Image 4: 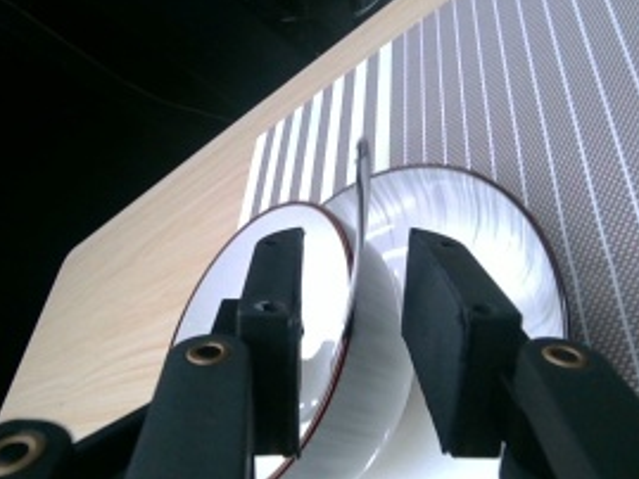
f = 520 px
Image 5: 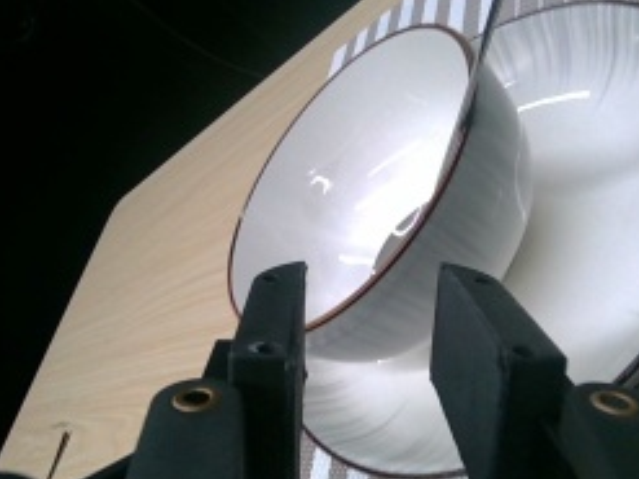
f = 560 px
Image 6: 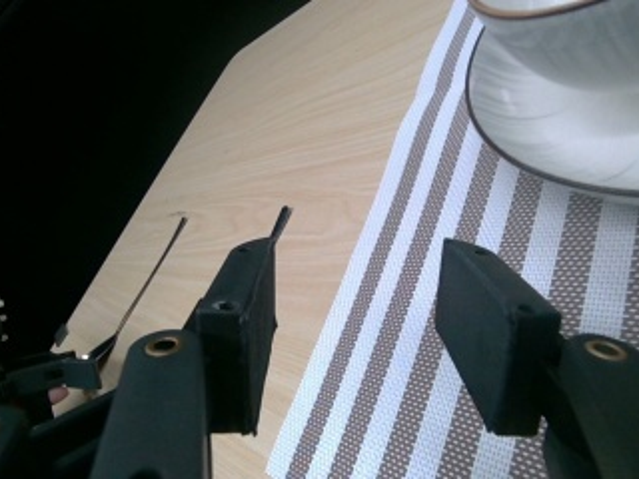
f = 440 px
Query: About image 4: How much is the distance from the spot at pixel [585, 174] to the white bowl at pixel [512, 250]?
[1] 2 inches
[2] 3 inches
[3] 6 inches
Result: 1
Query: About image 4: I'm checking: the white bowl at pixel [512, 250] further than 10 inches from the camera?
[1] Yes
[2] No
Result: 2
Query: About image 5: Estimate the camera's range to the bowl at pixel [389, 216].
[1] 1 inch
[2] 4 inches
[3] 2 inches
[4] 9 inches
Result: 4
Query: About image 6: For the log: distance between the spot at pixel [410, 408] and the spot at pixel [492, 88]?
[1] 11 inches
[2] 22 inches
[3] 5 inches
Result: 3
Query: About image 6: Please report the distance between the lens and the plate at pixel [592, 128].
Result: 6 inches
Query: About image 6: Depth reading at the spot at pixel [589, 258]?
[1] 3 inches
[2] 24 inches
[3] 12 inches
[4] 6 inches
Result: 4
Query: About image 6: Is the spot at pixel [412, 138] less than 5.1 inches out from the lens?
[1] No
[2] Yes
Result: 1
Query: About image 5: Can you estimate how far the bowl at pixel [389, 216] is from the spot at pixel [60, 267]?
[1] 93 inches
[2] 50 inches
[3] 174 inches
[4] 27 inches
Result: 2
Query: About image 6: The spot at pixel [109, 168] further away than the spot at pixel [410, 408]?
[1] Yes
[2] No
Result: 1
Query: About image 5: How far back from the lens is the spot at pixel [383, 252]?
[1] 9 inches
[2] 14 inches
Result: 1
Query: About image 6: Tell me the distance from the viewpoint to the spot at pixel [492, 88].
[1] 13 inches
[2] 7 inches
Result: 2
